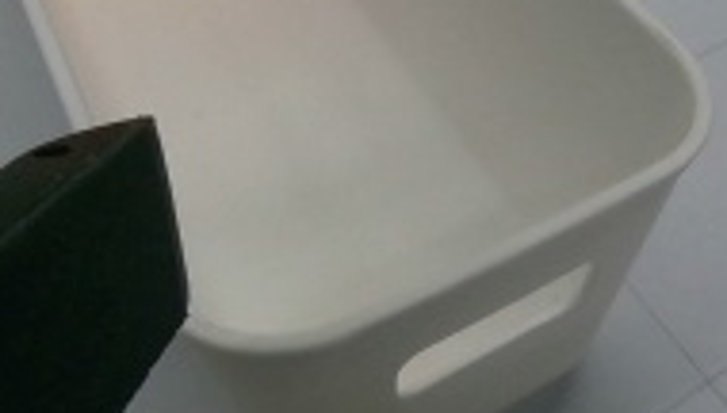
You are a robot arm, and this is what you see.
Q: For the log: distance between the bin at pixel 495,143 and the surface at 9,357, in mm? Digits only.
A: 171
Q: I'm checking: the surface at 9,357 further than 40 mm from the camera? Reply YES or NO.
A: YES
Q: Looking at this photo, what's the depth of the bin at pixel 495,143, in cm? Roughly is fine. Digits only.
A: 23
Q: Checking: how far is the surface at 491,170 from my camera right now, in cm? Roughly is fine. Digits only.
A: 23
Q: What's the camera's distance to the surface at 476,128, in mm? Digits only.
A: 233
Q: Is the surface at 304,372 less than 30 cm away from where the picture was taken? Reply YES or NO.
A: YES
